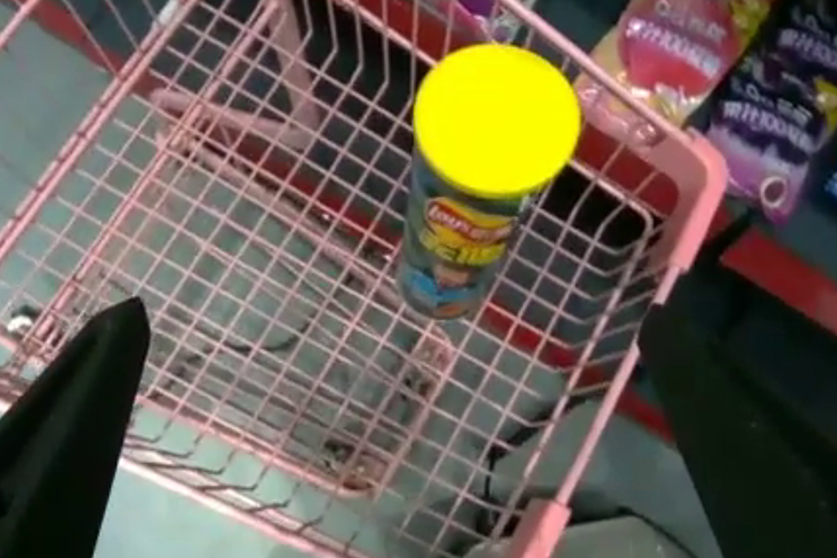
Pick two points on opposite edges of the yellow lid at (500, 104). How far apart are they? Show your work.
Actual span ≈ 6.7 cm
Edges: (471, 194), (519, 49)
Apparent span = √((519 − 471)² + (194 − 49)²) = 153 px
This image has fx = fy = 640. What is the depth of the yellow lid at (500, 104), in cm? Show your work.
Distance from the camera = focal length × actual span ÷ apparent span = 640 × 6.7 ÷ 153 = 28.0 cm
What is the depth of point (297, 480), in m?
1.01
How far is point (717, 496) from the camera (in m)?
0.10
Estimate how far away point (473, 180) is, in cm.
26.5
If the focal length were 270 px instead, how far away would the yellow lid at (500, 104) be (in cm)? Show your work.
Distance from the camera = focal length × actual span ÷ apparent span = 270 × 6.7 ÷ 153 = 11.8 cm
